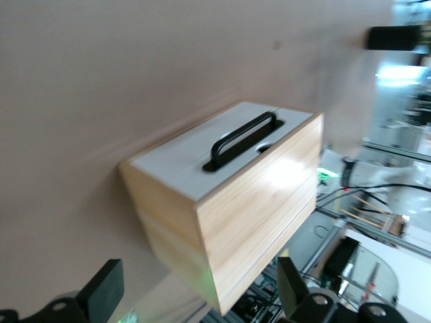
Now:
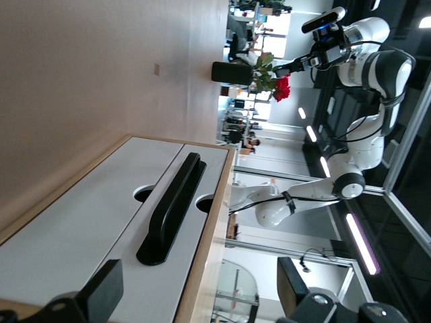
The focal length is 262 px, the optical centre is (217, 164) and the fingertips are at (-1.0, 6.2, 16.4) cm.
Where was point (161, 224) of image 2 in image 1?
[217, 150]
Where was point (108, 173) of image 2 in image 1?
[214, 124]
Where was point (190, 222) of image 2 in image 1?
[244, 157]
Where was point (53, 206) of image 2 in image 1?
[177, 137]
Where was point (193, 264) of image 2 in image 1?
[230, 178]
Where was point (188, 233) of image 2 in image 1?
[239, 162]
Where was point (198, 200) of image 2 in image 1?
[261, 146]
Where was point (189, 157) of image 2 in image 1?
[263, 115]
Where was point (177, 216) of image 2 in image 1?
[236, 151]
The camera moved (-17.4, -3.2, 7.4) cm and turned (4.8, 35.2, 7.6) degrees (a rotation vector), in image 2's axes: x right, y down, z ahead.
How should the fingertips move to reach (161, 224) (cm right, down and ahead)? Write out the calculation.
In image 1: (217, 150)
Lens distortion: small
Without the rotation = (217, 150) rotated by (-4.8, -35.2, -7.6) degrees = (32, 185)
Shift in x = 32 - 161 = -129 px
Pixels from centre = 32 - 217 = -185 px
Depth = (focal length * move right - pixels from centre * move ahead) / shift = (262 * (-17.4) - (-185) * 7.4) / (-129) = (-4558.8 - (-1369)) / (-129) = -3189.8 / (-129) = 24.7 cm
Right of the camera = (x - centre x) * depth / focal length = (161 - 217) * 24.7 / 262 = -5.3 cm
Down from the camera = (y - centre y) * depth / focal length = (224 - 164) * 24.7 / 262 = 5.7 cm
From the fingertips = (right, down, depth) - fingertips = (-5.3, 5.7, 24.7) - (-1.0, 6.2, 16.4) = (-4.3, -0.5, 8.3) cm
If I closed now, would that point be between the fingertips? no
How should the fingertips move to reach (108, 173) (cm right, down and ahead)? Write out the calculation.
In image 1: (214, 124)
Lens distortion: small
Without the rotation = (214, 124) rotated by (-4.8, -35.2, -7.6) degrees = (24, 154)
Shift in x = 24 - 108 = -84 px
Pixels from centre = 24 - 217 = -193 px
Depth = (focal length * move right - pixels from centre * move ahead) / shift = (262 * (-17.4) - (-193) * 7.4) / (-84) = (-4558.8 - (-1428.2)) / (-84) = -3130.6 / (-84) = 37.3 cm
Right of the camera = (x - centre x) * depth / focal length = (108 - 217) * 37.3 / 262 = -15.5 cm
Down from the camera = (y - centre y) * depth / focal length = (173 - 164) * 37.3 / 262 = 1.3 cm
From the fingertips = (right, down, depth) - fingertips = (-15.5, 1.3, 37.3) - (-1.0, 6.2, 16.4) = (-14.5, -4.9, 20.9) cm
If I closed now, would that point be between the fingertips? no
